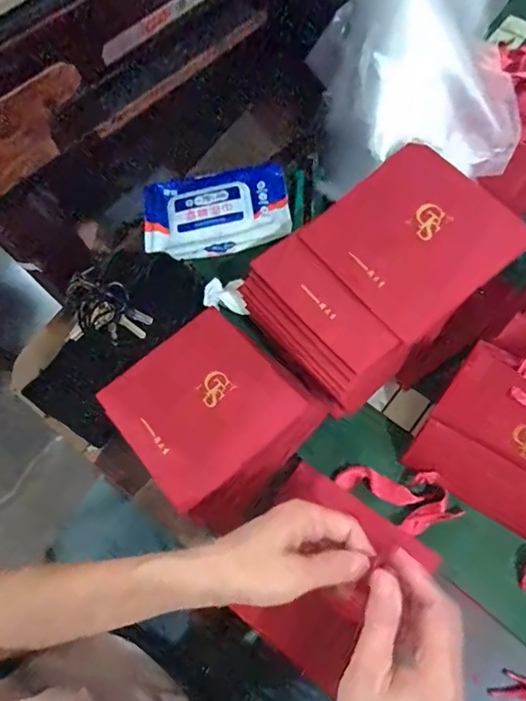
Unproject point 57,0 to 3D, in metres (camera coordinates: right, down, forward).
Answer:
(-0.139, -0.238, 0.319)

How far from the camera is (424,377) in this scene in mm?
452

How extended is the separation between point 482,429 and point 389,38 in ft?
1.097

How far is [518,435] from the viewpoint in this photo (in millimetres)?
363

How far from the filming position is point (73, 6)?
32.7 cm

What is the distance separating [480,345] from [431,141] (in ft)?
0.643

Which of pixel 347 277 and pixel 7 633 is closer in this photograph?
pixel 7 633

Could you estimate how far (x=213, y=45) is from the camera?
0.432 m

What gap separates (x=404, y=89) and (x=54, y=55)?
0.285 m

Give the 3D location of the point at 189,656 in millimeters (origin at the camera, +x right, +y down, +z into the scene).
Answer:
(-73, 304, 466)

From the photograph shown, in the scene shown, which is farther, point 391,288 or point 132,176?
point 132,176

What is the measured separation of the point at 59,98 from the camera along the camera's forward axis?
0.358 meters

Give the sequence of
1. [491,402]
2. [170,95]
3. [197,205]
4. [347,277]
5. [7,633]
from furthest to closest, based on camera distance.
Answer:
[197,205]
[170,95]
[347,277]
[491,402]
[7,633]

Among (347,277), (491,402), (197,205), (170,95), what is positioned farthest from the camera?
(197,205)

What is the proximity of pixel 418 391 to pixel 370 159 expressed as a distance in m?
0.225

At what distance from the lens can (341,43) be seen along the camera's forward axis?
43.8 centimetres

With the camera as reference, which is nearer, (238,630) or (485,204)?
(485,204)

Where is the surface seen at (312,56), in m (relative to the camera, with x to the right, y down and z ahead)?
(0.048, -0.280, 0.448)

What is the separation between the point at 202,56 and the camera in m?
0.434

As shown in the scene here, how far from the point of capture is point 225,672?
0.463 m

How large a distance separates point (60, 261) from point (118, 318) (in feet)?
0.316

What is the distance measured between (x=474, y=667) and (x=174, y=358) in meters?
0.427

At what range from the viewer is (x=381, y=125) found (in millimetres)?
428
